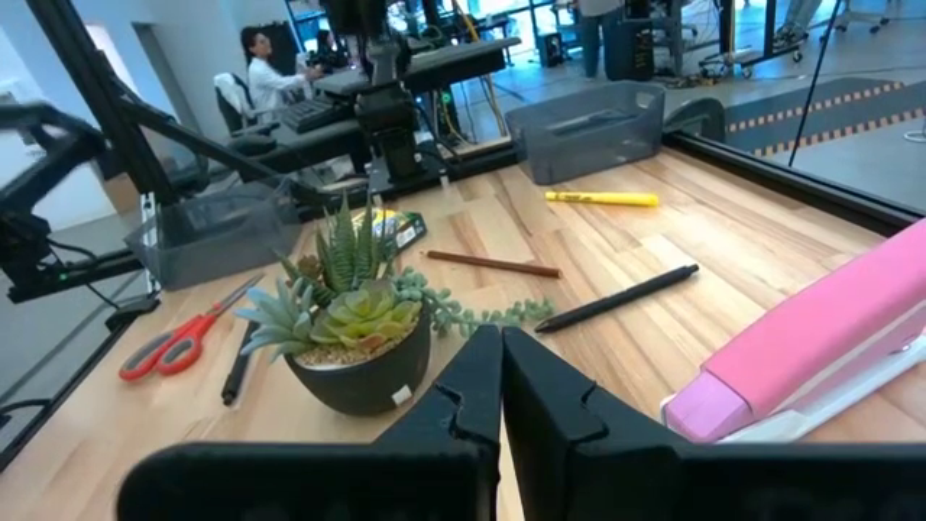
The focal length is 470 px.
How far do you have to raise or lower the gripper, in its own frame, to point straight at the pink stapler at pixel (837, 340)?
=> 2.1 in down
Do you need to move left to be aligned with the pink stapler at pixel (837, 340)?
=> no
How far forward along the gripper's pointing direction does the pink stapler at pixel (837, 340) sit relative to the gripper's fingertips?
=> approx. 3.6 in
